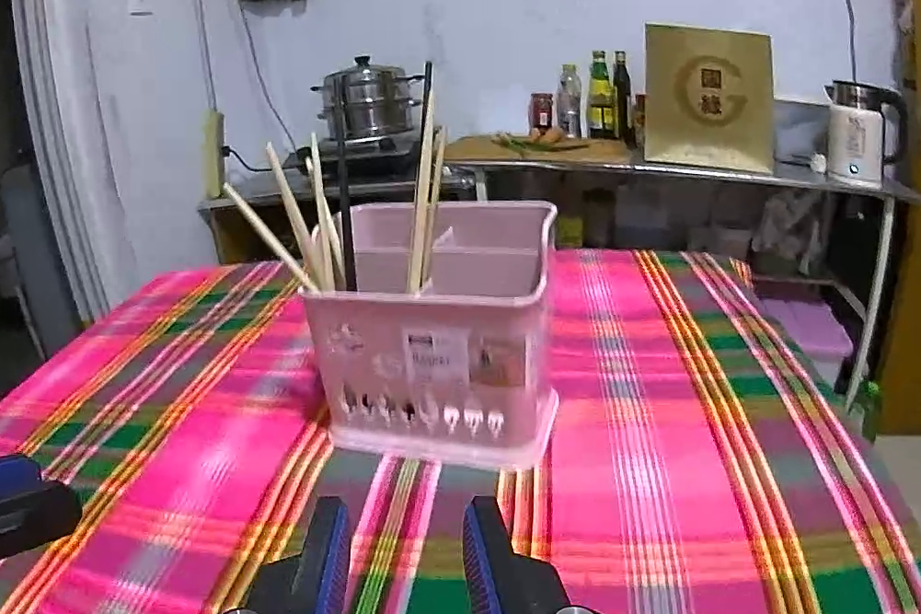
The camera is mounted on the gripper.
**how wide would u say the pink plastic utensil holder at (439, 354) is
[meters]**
0.144 m

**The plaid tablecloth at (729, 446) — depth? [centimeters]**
32.1 cm

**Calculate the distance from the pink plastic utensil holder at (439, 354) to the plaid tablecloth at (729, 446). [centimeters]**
19.9 cm

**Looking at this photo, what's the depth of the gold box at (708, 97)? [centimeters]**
95.7 cm

